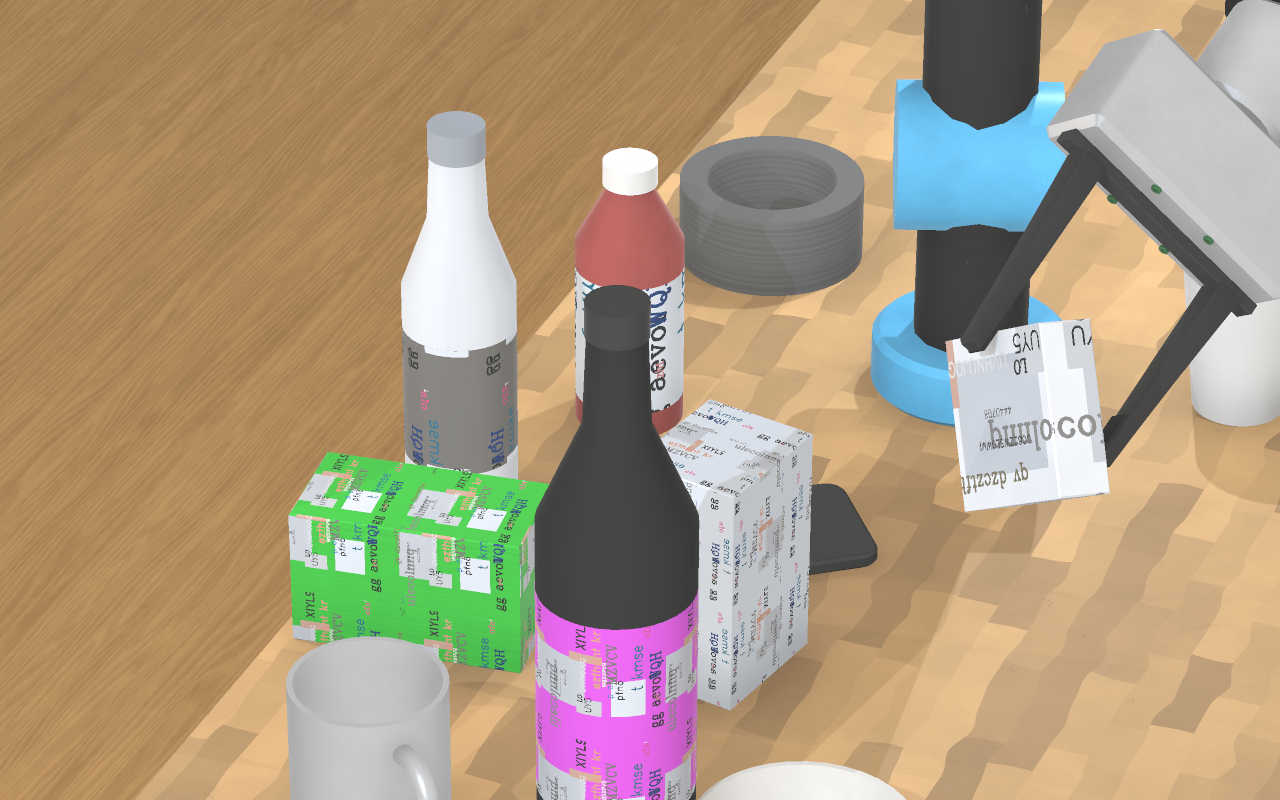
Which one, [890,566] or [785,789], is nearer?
[785,789]

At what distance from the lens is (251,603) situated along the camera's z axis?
3934 mm

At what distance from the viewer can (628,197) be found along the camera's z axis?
260.1 cm

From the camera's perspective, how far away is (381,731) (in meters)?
2.26

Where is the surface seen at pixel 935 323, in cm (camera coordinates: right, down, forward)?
(16.2, -4.2, 266.8)

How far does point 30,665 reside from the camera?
151.79 inches

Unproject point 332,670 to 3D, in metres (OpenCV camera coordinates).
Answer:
(-0.147, 0.129, 2.324)

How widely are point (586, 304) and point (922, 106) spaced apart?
48.1 centimetres

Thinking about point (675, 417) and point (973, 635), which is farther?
point (675, 417)

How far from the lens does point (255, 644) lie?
3.88 m

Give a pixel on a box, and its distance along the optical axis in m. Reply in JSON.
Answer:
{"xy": [1028, 416], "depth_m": 2.081}

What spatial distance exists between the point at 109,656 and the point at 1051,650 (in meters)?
1.52

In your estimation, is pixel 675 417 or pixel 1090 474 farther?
pixel 675 417

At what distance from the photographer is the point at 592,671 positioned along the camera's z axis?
2236 mm

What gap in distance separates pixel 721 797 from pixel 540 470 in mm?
358

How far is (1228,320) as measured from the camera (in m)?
2.63

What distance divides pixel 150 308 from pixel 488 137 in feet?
1.46

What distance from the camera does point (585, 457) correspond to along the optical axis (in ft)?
7.23
